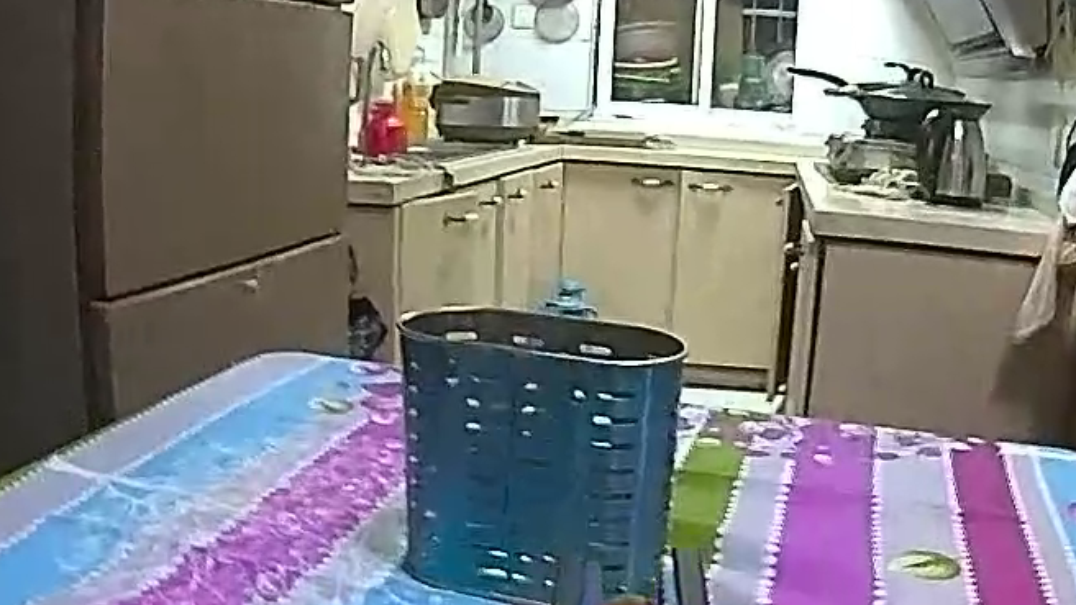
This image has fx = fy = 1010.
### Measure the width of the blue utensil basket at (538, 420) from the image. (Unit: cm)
14.3 centimetres

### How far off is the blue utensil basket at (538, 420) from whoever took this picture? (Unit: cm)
50.8 centimetres

